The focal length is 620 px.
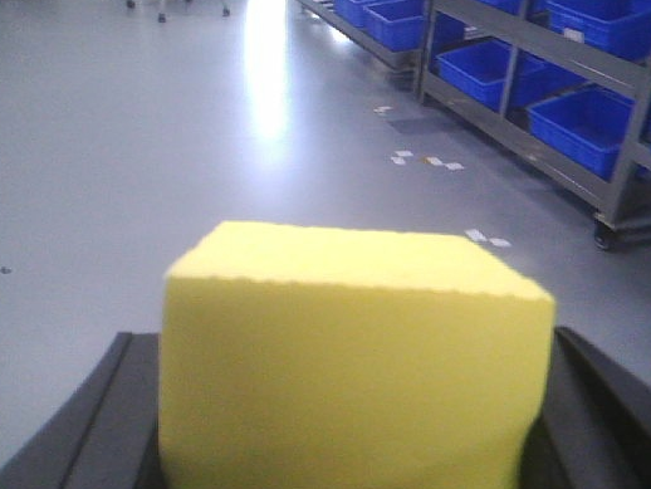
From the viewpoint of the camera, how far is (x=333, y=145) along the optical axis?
258.0 centimetres

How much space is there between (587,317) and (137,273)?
1.253 metres

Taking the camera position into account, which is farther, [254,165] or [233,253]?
[254,165]

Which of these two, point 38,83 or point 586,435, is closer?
point 586,435

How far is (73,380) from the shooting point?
1.449 metres

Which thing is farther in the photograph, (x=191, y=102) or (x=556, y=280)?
(x=191, y=102)

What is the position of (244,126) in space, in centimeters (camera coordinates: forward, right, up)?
(270.3, -35.5, 51.7)

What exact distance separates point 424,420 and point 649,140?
205.4 centimetres

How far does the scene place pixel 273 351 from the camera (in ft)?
0.259

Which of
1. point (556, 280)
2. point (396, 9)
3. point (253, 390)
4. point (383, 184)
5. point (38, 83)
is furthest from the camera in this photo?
point (396, 9)

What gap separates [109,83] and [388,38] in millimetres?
1407

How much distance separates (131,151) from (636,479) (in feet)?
8.206

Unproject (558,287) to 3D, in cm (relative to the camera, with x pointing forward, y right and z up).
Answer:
(183.0, 68.3, -12.5)

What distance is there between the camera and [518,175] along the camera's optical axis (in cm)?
243.2

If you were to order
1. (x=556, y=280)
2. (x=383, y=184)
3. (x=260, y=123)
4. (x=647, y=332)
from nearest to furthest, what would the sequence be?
(x=647, y=332), (x=556, y=280), (x=383, y=184), (x=260, y=123)

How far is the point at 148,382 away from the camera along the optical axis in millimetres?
95

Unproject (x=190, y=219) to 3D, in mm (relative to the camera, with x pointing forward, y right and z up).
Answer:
(2030, -437, 83)

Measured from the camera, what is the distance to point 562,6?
7.037 ft

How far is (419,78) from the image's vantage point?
307.7 centimetres

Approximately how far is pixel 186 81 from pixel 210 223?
141.8 centimetres

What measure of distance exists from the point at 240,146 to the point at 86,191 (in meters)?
0.639

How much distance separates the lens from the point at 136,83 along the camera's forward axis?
3.085 meters

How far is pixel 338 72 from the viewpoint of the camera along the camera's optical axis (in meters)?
3.431
